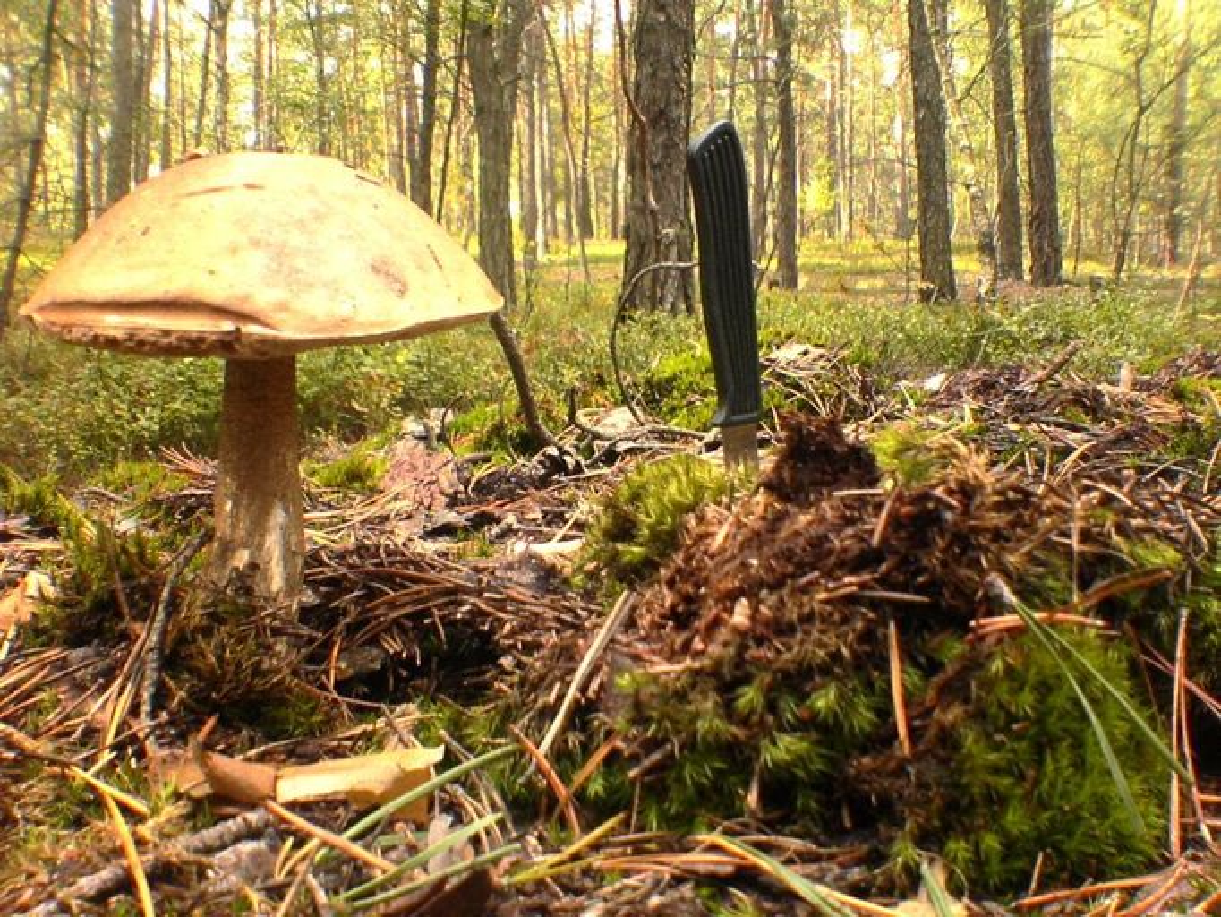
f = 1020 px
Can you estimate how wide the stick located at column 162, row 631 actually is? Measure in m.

0.006 m

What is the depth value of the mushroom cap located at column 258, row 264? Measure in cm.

30.1 cm

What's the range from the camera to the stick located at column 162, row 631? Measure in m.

0.314 m

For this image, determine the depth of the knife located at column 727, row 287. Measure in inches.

13.8 in

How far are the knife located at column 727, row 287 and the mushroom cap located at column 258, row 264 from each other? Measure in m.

0.153 m

